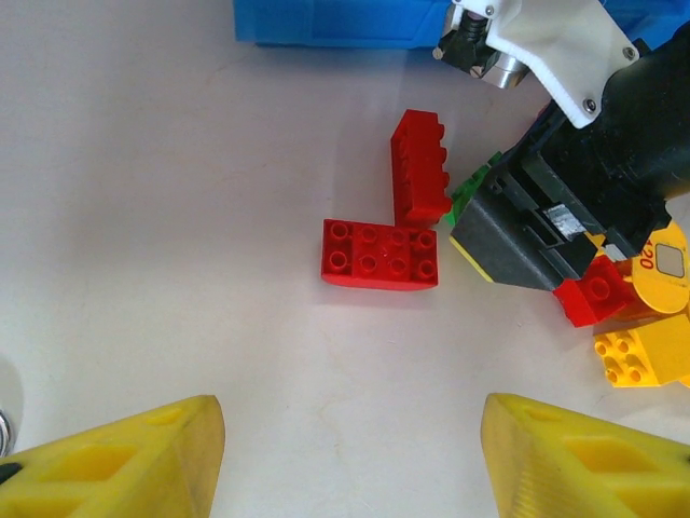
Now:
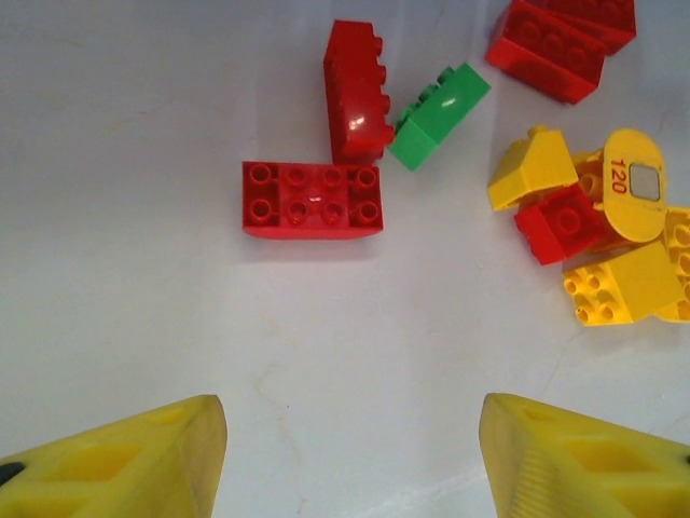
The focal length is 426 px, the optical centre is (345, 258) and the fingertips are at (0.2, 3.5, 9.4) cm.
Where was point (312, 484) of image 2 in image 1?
[362, 507]
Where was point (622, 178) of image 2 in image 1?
[649, 255]
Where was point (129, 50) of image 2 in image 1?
[235, 121]
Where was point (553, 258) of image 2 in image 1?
[585, 321]
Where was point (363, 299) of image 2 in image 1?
[417, 345]
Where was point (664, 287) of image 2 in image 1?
[687, 356]
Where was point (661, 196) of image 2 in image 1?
[685, 274]
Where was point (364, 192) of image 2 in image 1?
[424, 252]
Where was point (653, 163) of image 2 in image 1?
[678, 244]
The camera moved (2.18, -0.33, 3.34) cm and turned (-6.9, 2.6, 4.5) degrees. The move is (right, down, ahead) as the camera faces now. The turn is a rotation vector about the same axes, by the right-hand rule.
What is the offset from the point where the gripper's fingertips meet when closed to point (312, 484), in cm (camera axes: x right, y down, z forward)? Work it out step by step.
In image 1: (362, 507)
Lens distortion: small
Without the rotation = (362, 507) rotated by (6.9, -2.6, -4.5) degrees = (359, 441)
Parallax in x = 359 - 312 = 47 px
Pixels from centre = 359 - 345 = 14 px
Depth = (focal length · move right - pixels from centre · move ahead) / parallax = (426 · 2.18 - 14 · 3.34) / 47 = (928.68 - 46.76) / 47 = 881.92 / 47 = 18.8 cm
Right of the camera = (x - centre x) · depth / focal length = (312 - 345) · 18.8 / 426 = -1.5 cm
Down from the camera = (y - centre y) · depth / focal length = (484 - 258) · 18.8 / 426 = 10.0 cm
Offset = (right, down, depth) - fingertips = (-1.5, 10.0, 18.8) - (0.2, 3.5, 9.4) = (-1.7, 6.5, 9.4) cm
Would the fingertips close on that exact spot? no
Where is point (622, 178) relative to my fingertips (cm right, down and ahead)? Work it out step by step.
In image 1: (649, 255)
Lens distortion: small
Without the rotation = (649, 255) rotated by (6.9, -2.6, -4.5) degrees = (621, 182)
Parallax in y = 182 - 178 = 4 px, too small to triangulate
Depth by eye ≈ 21.6 cm
Right of the camera ≈ 14.3 cm
Down from the camera ≈ -4.1 cm
Offset = (right, down, depth) - fingertips = (14.3, -4.1, 21.6) - (0.2, 3.5, 9.4) = (14.1, -7.6, 12.2) cm
Would the fingertips close on that exact spot? no
